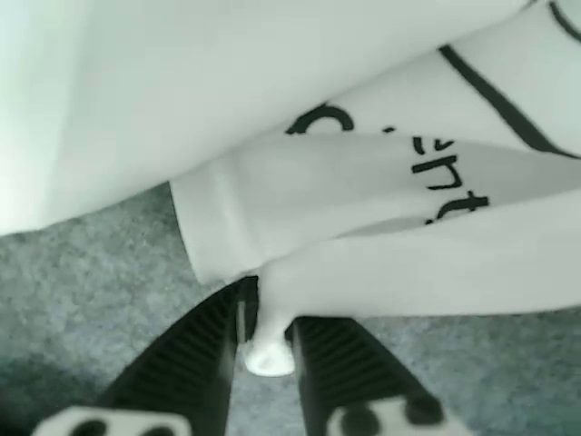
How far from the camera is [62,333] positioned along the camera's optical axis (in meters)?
0.134

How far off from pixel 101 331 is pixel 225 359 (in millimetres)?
58

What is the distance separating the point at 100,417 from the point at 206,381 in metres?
0.022

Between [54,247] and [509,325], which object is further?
[509,325]

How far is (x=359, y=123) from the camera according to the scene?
10.8 cm

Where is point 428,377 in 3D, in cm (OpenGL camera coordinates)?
(5.3, -5.9, -15.5)

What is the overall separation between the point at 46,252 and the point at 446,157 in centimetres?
11.8

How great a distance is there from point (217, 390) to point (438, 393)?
0.344ft

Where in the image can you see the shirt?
(363,272)

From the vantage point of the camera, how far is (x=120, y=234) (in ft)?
0.392

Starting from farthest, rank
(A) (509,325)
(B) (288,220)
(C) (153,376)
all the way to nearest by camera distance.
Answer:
(A) (509,325), (B) (288,220), (C) (153,376)

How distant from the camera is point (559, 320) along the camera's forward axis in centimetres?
14.6

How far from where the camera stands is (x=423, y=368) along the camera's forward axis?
0.500 feet

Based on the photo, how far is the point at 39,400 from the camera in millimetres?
147

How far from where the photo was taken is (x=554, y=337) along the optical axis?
14.9 cm

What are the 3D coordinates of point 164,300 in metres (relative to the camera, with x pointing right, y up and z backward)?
(-0.039, -0.026, -0.131)

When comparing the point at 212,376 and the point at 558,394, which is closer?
the point at 212,376

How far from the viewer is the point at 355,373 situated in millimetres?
90
